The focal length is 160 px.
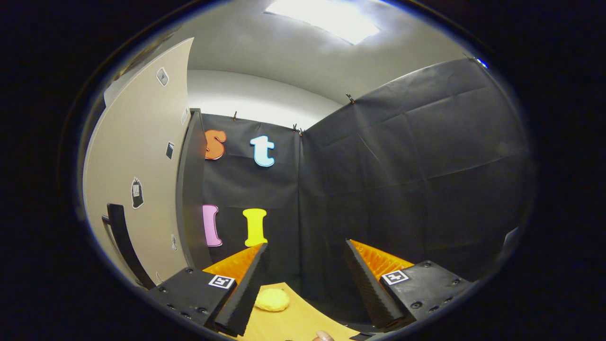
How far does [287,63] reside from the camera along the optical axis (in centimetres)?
134.9

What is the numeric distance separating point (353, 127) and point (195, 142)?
802 mm

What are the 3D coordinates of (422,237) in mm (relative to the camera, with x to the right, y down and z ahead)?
(479, 290, 428)

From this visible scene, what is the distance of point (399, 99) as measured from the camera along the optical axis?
0.574 meters

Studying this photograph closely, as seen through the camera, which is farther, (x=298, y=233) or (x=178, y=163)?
(x=298, y=233)

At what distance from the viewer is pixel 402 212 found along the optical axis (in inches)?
20.87

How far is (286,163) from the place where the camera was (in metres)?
1.155

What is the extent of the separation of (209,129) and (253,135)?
34.8cm

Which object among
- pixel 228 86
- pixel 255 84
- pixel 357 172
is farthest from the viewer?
pixel 255 84

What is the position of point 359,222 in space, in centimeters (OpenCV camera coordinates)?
(28.0, 27.7, 69.7)

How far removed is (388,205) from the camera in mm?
587

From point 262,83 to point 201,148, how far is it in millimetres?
1443

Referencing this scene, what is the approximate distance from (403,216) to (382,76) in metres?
2.000

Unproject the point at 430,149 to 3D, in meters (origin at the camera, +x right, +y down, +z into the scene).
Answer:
(0.522, -0.116, 0.460)

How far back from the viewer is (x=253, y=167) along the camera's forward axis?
39.69 inches

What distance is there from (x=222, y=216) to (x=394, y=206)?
94.3 cm

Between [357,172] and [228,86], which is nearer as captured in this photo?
[357,172]

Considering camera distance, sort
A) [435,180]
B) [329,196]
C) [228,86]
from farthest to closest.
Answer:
[228,86], [329,196], [435,180]

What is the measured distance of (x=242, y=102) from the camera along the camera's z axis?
1.271m

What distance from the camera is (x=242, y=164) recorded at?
97.0 cm

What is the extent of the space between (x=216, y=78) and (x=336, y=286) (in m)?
2.414

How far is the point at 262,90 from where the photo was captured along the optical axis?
144.3 centimetres

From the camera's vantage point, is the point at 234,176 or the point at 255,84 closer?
the point at 234,176
